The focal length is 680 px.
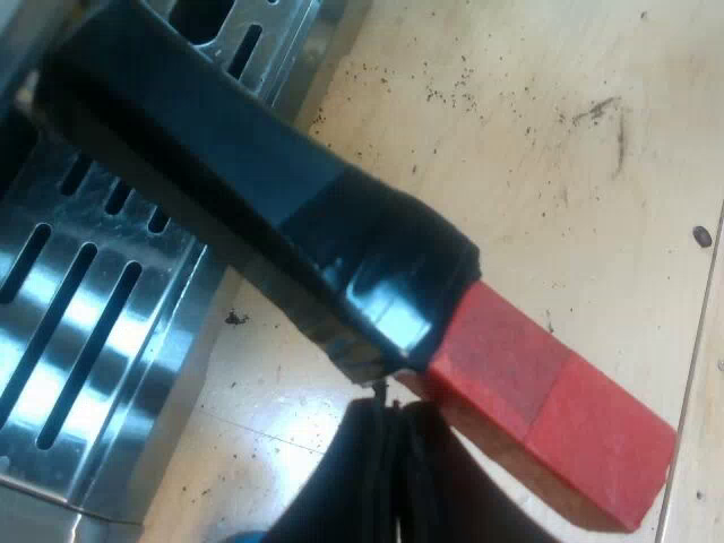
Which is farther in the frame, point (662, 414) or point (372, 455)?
point (662, 414)

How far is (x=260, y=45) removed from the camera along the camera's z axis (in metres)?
0.273

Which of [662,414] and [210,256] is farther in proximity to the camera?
[662,414]

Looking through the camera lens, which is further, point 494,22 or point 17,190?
point 494,22

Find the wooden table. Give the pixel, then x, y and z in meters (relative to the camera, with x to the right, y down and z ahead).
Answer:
(532, 147), at (0.086, -0.076, 0.369)

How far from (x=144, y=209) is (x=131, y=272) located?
2.3 centimetres

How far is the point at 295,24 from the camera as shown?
11.10 inches

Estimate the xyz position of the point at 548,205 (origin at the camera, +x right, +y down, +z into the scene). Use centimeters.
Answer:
(9.3, -4.4, 36.2)

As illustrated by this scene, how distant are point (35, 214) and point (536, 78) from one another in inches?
10.64

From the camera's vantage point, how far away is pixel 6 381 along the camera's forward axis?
21.5cm

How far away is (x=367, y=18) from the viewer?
362 millimetres

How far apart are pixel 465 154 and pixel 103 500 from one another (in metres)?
0.236

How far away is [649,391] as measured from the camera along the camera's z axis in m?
0.347

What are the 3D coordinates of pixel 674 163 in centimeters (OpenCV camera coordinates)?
(17.3, -7.1, 39.4)

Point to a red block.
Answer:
[554, 407]

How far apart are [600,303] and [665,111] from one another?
0.437ft

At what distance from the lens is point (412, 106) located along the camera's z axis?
35.5cm

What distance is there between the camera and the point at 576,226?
0.363 metres

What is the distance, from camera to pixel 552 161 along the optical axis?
0.371 m
